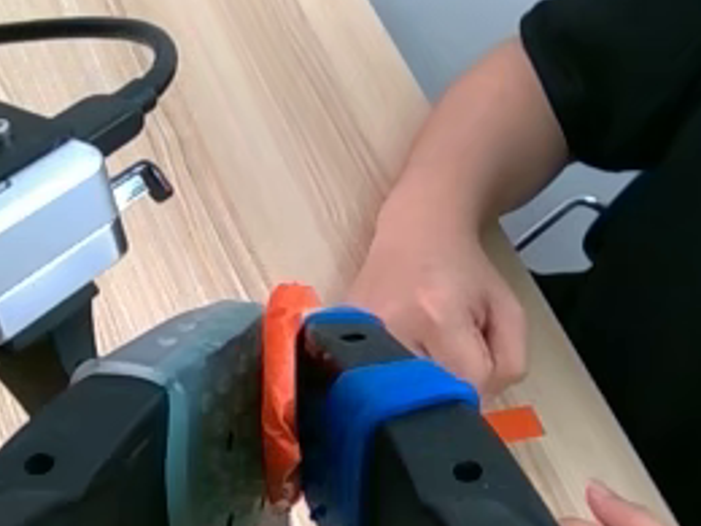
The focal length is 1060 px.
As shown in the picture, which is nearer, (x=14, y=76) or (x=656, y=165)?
(x=14, y=76)

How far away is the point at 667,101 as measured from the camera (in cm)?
65.1

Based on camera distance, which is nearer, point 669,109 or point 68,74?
point 68,74

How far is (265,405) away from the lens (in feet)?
0.404

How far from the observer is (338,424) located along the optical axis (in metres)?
0.111

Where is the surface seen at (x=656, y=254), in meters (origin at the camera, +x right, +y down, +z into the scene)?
(0.191, -0.005, 0.654)

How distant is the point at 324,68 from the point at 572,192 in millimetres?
335

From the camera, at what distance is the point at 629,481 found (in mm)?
608

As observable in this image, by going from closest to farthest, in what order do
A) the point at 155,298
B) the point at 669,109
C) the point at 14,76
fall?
the point at 155,298 → the point at 14,76 → the point at 669,109

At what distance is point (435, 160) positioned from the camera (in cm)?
62.8

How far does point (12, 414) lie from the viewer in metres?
0.446

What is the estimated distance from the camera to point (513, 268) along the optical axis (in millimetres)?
680

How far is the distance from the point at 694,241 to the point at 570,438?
0.460ft

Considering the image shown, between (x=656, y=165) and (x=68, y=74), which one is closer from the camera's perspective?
(x=68, y=74)

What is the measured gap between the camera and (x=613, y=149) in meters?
0.691

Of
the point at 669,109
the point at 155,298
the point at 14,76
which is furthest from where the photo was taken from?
the point at 669,109

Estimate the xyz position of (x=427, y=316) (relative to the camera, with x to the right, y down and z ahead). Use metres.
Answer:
(0.038, 0.027, 0.515)

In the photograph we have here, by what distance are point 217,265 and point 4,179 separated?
0.353 metres

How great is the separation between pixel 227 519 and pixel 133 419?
1.13 inches

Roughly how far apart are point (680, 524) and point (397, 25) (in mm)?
562

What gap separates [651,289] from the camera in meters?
0.653

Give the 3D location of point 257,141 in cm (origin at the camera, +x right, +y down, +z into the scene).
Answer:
(-5.5, -7.1, 63.6)

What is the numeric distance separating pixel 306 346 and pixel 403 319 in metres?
0.399
